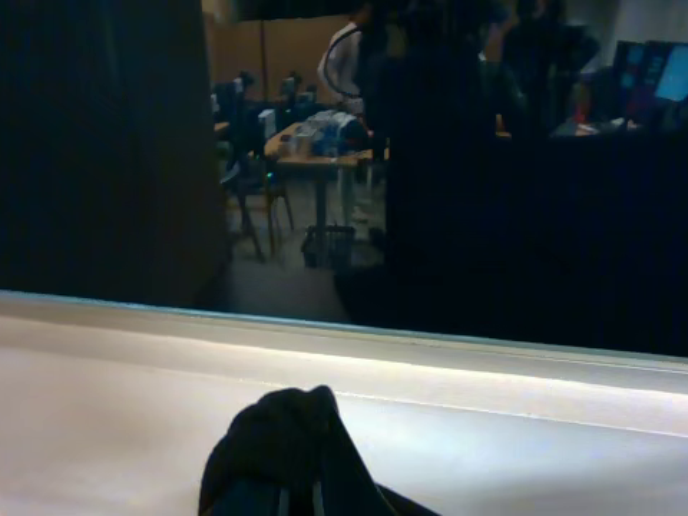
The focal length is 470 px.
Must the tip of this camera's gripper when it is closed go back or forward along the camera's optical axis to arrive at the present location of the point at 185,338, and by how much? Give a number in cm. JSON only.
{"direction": "forward", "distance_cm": 31.4}

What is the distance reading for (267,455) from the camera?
2.70 inches

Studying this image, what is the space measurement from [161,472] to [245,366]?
191 mm

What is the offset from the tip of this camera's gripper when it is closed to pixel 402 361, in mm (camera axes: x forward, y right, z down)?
(290, 55, 51)

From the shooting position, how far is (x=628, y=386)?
0.367 metres

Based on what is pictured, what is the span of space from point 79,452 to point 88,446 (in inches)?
0.75

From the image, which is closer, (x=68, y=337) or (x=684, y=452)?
(x=684, y=452)

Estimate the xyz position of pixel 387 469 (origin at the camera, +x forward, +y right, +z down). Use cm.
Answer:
(42.7, 3.9, 19.3)

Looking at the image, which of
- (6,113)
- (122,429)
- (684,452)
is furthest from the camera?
(122,429)

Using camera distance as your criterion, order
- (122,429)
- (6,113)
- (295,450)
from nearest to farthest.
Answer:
(295,450) < (6,113) < (122,429)

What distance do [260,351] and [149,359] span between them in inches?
4.31

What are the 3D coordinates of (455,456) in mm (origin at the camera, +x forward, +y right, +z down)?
(407, 95, 171)

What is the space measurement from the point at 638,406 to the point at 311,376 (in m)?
0.251

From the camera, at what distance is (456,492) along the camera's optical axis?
425 millimetres

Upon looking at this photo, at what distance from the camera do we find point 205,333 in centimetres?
41.0

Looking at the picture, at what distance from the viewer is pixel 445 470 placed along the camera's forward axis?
16.39 inches

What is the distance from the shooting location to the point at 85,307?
0.438 meters

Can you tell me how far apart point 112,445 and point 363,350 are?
303 millimetres

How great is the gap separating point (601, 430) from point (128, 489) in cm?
48.0

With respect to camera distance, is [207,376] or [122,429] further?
[122,429]

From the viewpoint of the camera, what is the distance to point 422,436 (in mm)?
403

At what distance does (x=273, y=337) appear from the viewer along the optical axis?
0.403 metres

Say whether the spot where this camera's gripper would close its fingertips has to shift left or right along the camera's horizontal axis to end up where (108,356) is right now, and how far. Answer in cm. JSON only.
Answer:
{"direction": "left", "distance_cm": 21.5}

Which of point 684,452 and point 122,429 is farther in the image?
point 122,429

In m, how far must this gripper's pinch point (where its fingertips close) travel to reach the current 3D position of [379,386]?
0.308

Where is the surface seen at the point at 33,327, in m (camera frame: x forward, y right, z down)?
(0.433, -0.306, 0.069)

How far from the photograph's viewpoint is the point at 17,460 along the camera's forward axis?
520 millimetres
